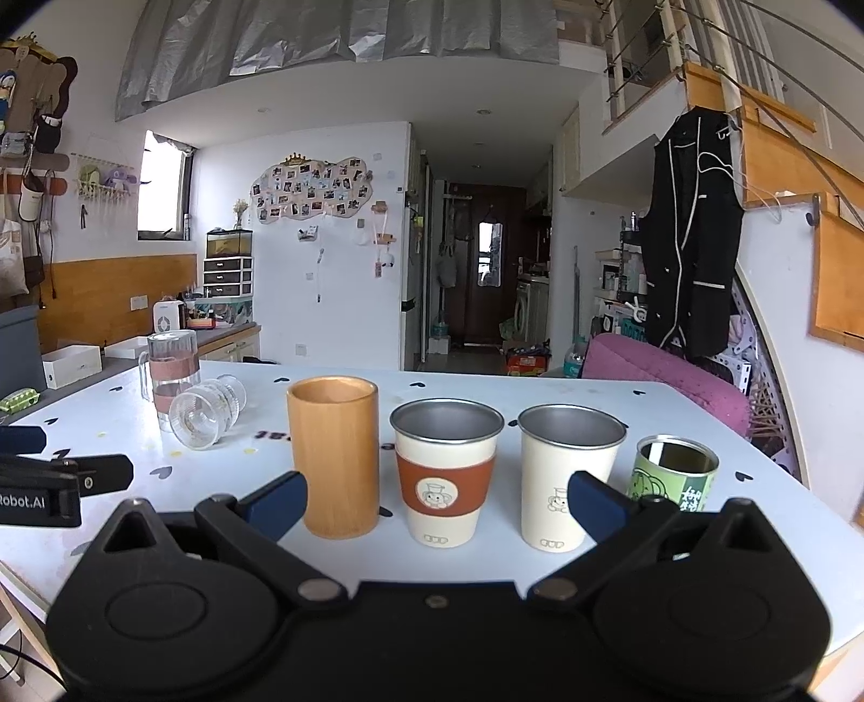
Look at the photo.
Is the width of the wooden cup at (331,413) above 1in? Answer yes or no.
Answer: yes
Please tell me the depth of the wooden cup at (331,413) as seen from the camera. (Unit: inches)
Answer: Around 10.3in.
